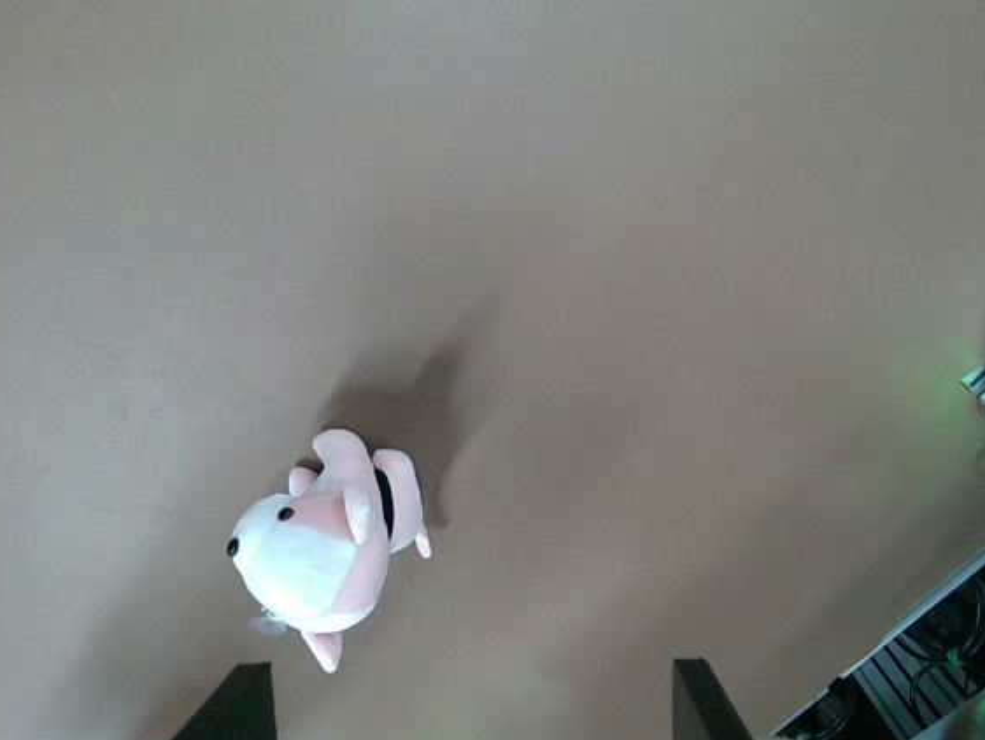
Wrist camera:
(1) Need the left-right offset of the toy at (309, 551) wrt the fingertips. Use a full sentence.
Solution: I need to move sideways to line up with the toy at (309, 551), and the move is 12.8 centimetres to the left.
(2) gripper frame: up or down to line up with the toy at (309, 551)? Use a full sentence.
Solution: In the gripper frame, the vertical direction toward the toy at (309, 551) is down.
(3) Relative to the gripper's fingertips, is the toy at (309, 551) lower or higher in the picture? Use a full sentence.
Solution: The toy at (309, 551) is higher in the picture.
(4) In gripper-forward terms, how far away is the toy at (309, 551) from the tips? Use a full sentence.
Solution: The axial distance from the jaws to the toy at (309, 551) is 29.3 centimetres.
